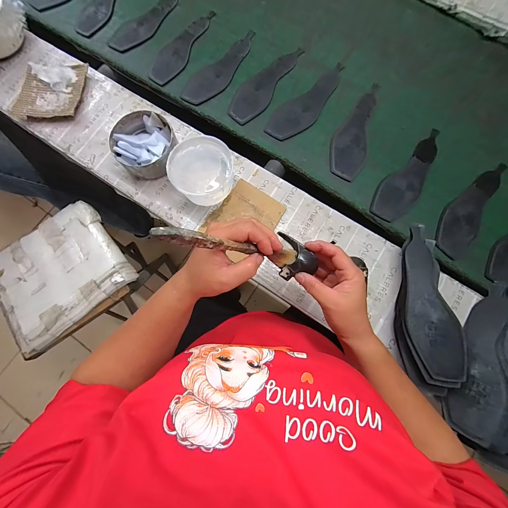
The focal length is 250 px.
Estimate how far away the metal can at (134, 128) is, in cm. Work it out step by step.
Opposite edges: (143, 110), (143, 179)
Physical size across the view ≈ 13.5 cm
Size in the image = 179 − 110 = 69 px
Depth = focal length × physical size / size in the image = 250 × 13.5 / 69 = 48.9 cm
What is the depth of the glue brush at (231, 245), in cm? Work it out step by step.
Opposite edges: (149, 232), (295, 260)
Physical size across the view ≈ 15.7 cm
Size in the image = √((295 − 149)² + (260 − 232)²) = 149 px
Depth = focal length × physical size / size in the image = 250 × 15.7 / 149 = 26.3 cm
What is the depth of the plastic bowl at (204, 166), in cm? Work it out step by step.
Opposite edges: (202, 135), (202, 206)
Physical size across the view ≈ 13.4 cm
Size in the image = 206 − 135 = 71 px
Depth = focal length × physical size / size in the image = 250 × 13.4 / 71 = 47.2 cm
